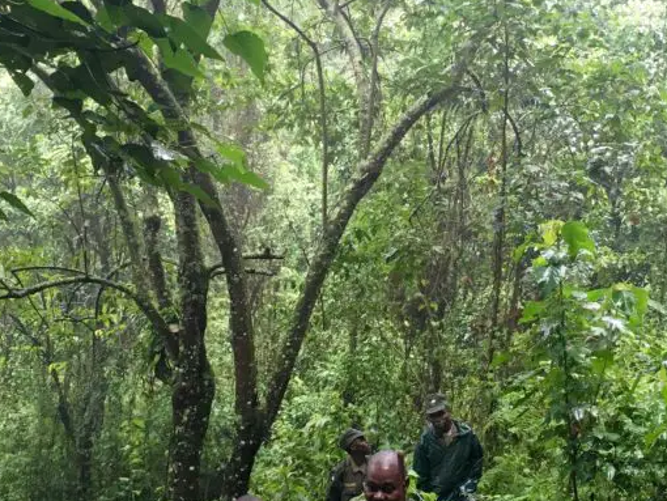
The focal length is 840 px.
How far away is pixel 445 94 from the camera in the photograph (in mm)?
7352

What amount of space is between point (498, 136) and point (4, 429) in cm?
931

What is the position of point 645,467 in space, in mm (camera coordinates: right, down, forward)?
(1686, 1172, 4431)

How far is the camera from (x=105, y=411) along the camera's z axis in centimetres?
1151

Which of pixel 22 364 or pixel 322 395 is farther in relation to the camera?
pixel 22 364

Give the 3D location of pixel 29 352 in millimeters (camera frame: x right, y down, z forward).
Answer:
(-4219, 1423, 11812)

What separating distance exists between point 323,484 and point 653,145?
15.3ft

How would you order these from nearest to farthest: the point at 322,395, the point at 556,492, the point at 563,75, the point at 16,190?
the point at 556,492 → the point at 563,75 → the point at 322,395 → the point at 16,190

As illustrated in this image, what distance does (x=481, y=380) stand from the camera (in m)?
7.98

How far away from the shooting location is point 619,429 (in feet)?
14.7

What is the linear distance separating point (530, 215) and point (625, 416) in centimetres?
301

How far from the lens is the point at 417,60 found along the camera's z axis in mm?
8004

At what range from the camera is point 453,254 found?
9102 millimetres

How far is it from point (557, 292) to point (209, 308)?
9.11m

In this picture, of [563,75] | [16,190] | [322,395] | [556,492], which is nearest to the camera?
[556,492]

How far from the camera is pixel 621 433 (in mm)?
4485

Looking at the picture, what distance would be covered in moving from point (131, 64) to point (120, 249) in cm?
1016

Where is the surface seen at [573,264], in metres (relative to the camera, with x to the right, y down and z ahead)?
(1.22, 0.07, 4.20)

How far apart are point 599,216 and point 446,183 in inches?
88.8

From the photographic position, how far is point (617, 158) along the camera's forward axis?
26.9 ft

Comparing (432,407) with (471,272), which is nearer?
(432,407)

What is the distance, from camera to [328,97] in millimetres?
9430

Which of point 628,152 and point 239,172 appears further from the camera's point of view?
point 628,152
